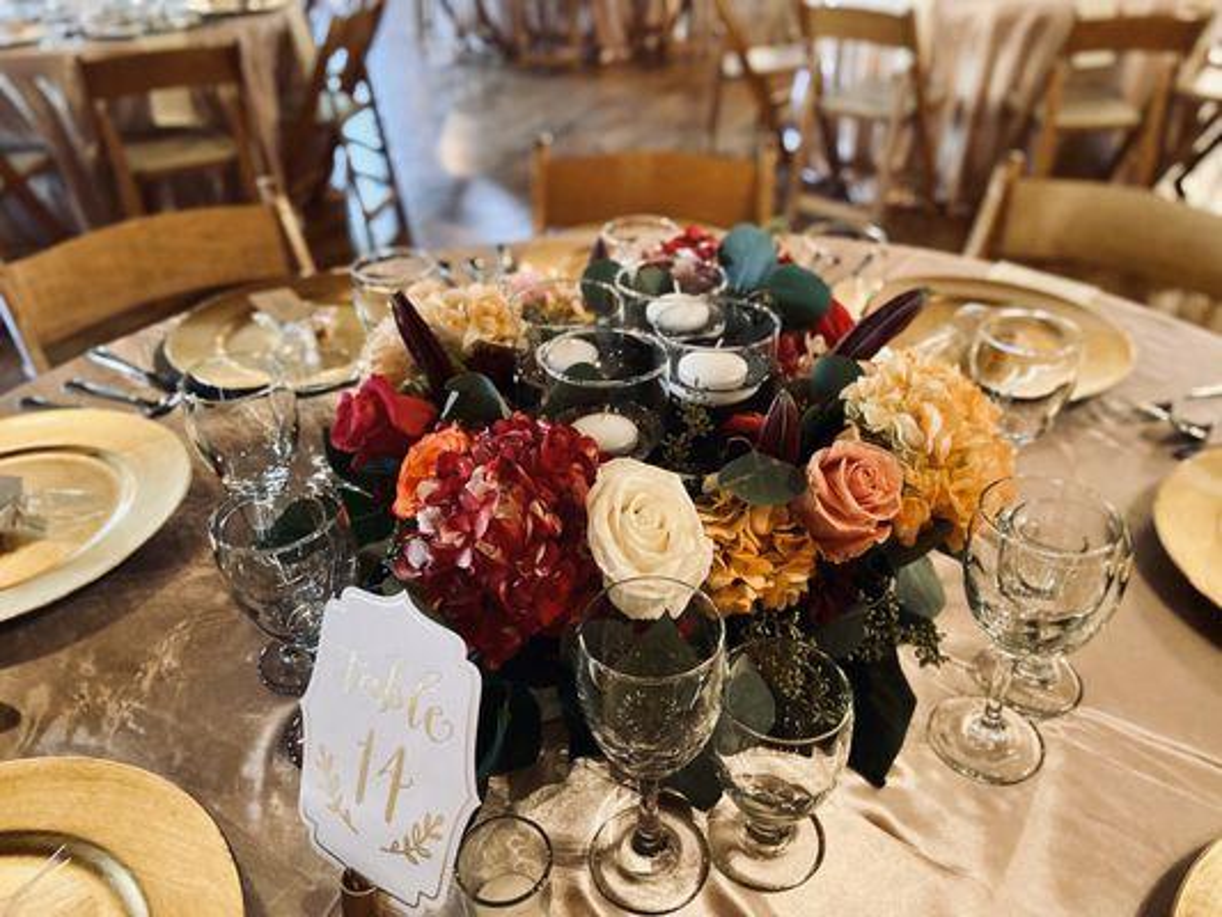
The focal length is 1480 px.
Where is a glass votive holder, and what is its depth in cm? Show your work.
Pixel: (606, 388)
Edge pixels: (558, 335), (659, 441)
Span in the image = sqrt((659 - 558)^2 + (441 - 335)^2) = 146 px
Real span: about 9.8 cm
Distance from the camera = focal length * real span / span in the image = 1480 * 9.8 / 146 = 99.3 cm
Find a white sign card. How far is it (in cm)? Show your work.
Pixel: (390, 746)
Edge pixels: (381, 597), (409, 911)
Span in the image = sqrt((409 - 381)^2 + (911 - 597)^2) = 315 px
Real span: about 17.8 cm
Distance from the camera = focal length * real span / span in the image = 1480 * 17.8 / 315 = 83.6 cm
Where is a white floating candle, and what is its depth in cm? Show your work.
Pixel: (714, 370)
Edge pixels: (679, 367), (746, 372)
Span in the image = sqrt((746 - 679)^2 + (372 - 367)^2) = 67 px
Real span: about 4.5 cm
Distance from the camera = focal length * real span / span in the image = 1480 * 4.5 / 67 = 99.4 cm
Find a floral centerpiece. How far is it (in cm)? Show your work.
Pixel: (725, 530)
Edge pixels: (340, 471), (1005, 475)
Span in the image = sqrt((1005 - 340)^2 + (475 - 471)^2) = 665 px
Real span: about 42.6 cm
Distance from the camera = focal length * real span / span in the image = 1480 * 42.6 / 665 = 94.8 cm
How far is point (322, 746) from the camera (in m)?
0.859
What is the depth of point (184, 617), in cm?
113.2
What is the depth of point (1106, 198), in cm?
177.5
